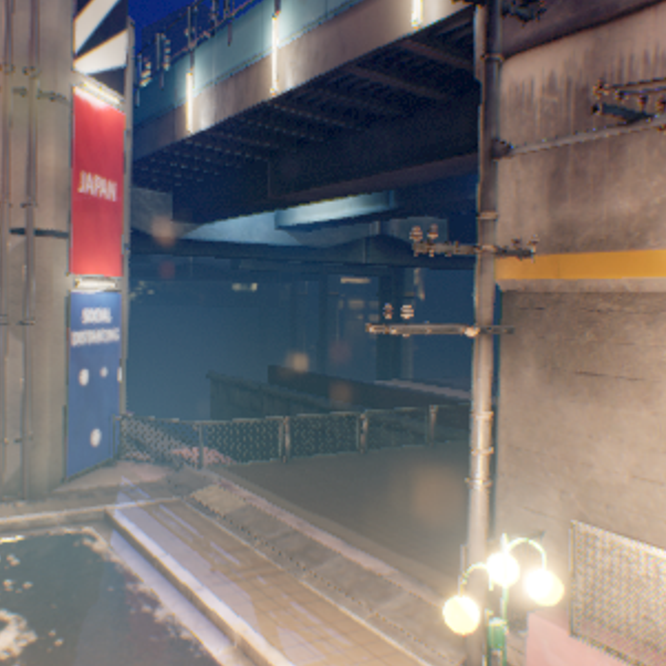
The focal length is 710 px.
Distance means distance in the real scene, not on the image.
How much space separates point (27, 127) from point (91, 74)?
8.31 ft

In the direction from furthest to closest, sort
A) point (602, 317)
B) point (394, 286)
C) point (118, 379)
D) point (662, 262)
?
point (394, 286) → point (118, 379) → point (602, 317) → point (662, 262)

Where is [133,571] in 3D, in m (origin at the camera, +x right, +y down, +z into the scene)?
(-3.40, 3.98, 11.69)

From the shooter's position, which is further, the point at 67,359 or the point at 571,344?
the point at 67,359

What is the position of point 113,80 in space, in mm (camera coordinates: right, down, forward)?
(-5620, -6443, 17145)

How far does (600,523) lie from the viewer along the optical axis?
9.37 meters

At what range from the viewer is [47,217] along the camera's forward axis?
48.5 feet

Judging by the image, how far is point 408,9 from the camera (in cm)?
1310

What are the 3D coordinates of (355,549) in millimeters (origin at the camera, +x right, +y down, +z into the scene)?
(278, 3601, 12192)

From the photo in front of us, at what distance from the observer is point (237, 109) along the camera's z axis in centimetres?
1855

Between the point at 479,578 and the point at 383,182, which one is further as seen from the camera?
the point at 383,182

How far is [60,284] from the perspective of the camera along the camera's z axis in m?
15.3

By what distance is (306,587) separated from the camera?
36.4 feet

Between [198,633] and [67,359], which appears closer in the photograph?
[198,633]

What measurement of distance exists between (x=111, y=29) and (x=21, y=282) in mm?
7044

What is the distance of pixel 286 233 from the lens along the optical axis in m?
34.6

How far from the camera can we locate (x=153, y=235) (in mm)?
30621

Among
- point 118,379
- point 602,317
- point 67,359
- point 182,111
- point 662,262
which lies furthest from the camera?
point 182,111

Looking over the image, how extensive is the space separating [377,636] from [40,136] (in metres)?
11.9

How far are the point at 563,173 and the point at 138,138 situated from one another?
19.0 meters

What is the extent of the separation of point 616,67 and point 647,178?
146cm

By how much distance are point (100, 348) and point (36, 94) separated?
6225 mm

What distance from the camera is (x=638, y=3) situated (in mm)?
8663
